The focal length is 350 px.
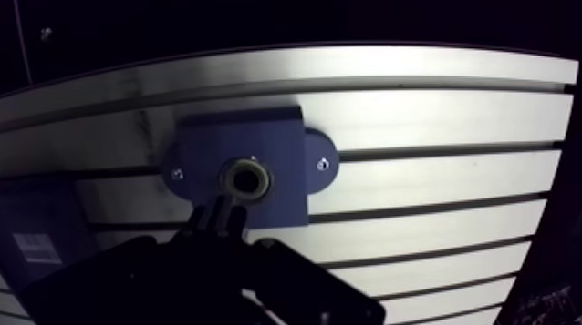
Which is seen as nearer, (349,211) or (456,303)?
(349,211)

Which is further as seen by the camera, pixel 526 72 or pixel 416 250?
pixel 416 250

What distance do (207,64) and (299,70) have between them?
5.6 centimetres

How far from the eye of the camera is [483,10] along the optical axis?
192mm

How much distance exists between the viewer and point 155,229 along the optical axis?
26.2cm

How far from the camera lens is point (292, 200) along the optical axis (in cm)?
21.9

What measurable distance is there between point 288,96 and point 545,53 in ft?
0.651

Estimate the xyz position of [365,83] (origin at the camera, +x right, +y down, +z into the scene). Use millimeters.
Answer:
(47, -51, 216)

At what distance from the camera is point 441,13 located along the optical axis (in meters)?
0.194

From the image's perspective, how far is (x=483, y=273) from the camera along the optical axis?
11.64 inches

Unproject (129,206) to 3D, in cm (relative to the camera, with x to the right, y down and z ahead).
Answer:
(-12.5, 3.3, 24.8)

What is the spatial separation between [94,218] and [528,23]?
1.210 feet

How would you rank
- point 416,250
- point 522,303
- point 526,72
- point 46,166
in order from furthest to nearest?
point 522,303
point 416,250
point 46,166
point 526,72

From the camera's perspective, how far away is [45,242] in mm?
256

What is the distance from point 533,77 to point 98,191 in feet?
1.118

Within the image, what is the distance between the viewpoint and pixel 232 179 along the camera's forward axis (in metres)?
0.209

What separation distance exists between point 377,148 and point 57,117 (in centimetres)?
23.6

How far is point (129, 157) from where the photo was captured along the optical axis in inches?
9.01

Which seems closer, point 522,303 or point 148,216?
point 148,216

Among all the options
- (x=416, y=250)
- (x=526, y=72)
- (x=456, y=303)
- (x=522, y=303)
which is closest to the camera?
(x=526, y=72)

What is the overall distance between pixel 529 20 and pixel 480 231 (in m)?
0.181

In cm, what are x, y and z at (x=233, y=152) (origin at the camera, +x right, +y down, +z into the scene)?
(-3.3, -0.6, 20.3)

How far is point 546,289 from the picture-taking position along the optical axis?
171.4 cm
